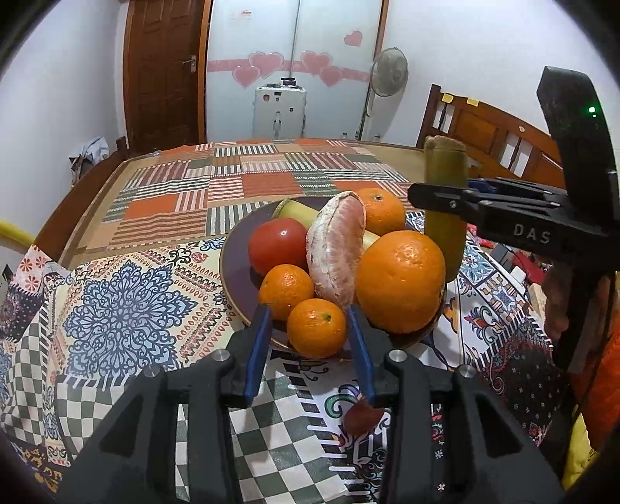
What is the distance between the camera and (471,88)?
3.128ft

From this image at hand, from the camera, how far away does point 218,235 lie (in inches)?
20.61

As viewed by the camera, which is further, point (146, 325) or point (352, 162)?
point (352, 162)

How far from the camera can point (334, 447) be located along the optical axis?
4.04 inches

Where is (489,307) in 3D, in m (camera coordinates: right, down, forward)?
(0.189, 0.061, 0.195)

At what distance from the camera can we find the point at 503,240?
0.283 ft

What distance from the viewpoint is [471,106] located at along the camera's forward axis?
99.2 cm

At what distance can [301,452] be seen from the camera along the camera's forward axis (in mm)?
99

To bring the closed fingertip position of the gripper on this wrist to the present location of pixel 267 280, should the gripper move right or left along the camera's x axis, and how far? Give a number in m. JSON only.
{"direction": "left", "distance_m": 0.026}

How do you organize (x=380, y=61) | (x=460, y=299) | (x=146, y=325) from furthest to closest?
(x=380, y=61)
(x=460, y=299)
(x=146, y=325)

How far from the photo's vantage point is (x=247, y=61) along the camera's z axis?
139.3cm

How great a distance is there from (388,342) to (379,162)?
1.122m

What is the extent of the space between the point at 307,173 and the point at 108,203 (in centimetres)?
73.8

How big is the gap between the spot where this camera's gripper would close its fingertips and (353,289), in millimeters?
38

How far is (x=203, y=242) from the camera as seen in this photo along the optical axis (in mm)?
232

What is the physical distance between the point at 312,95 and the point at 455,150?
2.053 m

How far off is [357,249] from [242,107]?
1965 mm

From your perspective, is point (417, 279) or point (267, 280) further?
point (267, 280)

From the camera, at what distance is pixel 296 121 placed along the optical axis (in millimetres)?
1511

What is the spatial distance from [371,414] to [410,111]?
1.991 meters

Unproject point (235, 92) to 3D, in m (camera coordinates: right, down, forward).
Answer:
(-0.601, -1.265, 1.537)

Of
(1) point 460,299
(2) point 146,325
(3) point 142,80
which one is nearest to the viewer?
(2) point 146,325

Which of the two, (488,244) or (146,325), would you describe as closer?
(146,325)

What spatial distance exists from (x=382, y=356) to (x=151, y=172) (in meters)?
1.021

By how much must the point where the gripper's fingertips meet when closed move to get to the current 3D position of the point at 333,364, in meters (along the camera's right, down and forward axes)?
(0.016, 0.043, 0.017)

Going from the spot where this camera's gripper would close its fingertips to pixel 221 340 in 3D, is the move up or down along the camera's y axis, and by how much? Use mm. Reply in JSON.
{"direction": "down", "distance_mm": 30}

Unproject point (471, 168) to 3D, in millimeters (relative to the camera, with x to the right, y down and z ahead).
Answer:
(969, -491, 1142)
